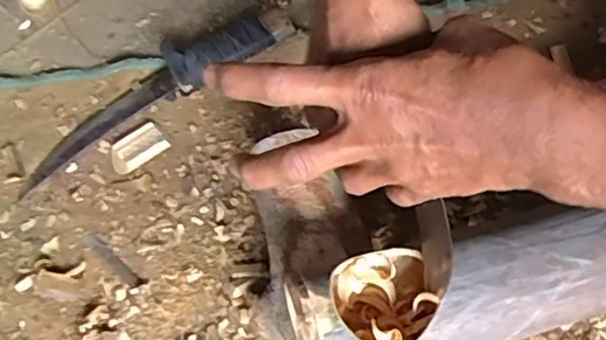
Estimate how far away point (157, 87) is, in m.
0.61
